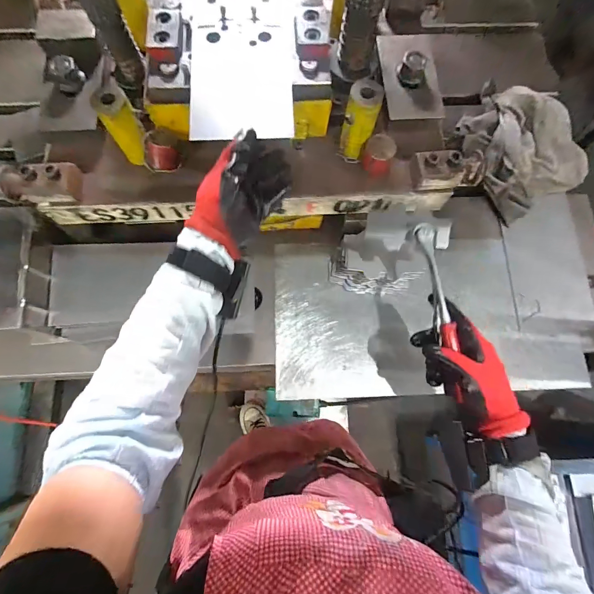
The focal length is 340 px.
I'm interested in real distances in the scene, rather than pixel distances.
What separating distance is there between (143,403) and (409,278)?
0.43m

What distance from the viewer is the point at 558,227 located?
0.62m

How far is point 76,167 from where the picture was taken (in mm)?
455

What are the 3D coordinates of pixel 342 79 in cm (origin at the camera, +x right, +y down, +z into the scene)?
(6.1, -29.5, 46.5)

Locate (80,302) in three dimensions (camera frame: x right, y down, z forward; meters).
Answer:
(-0.320, 0.009, 0.506)

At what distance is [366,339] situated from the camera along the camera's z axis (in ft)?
1.83

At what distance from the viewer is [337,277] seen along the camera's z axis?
0.57 metres

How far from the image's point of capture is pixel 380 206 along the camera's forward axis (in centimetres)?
50.6

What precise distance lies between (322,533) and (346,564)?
0.03 m

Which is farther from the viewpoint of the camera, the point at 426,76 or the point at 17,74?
the point at 17,74

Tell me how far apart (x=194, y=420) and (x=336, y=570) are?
1.16m

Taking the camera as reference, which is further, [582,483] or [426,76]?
[582,483]

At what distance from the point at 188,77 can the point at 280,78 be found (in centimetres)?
11.1

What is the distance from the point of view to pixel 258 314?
0.57 metres

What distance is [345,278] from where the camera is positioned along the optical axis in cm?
56.4

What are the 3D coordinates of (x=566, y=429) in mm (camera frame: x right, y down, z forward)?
(1306, 642, 1662)

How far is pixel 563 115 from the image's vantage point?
62.2 centimetres

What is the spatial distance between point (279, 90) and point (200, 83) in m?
0.09

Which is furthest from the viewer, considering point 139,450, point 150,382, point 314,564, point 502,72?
point 502,72

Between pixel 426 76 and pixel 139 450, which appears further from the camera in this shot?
pixel 426 76

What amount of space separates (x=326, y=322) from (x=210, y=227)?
0.942ft

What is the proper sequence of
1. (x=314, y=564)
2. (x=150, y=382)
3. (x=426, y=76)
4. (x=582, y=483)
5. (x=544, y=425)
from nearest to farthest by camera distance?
(x=314, y=564) → (x=150, y=382) → (x=426, y=76) → (x=582, y=483) → (x=544, y=425)

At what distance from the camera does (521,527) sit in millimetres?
334
